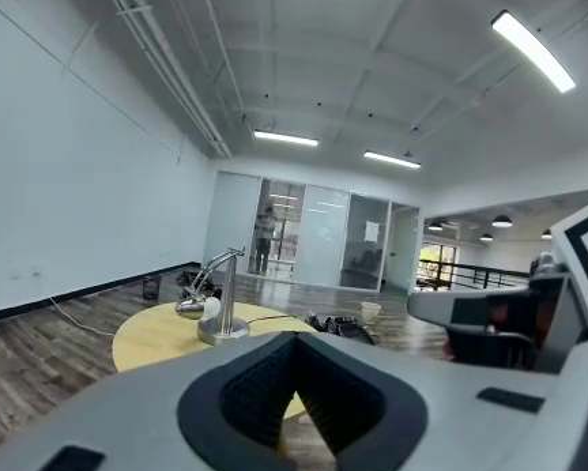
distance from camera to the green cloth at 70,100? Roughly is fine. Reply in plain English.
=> This image doesn't seem to have a green cloth in it.
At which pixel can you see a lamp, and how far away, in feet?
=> 229,296, 2 ft
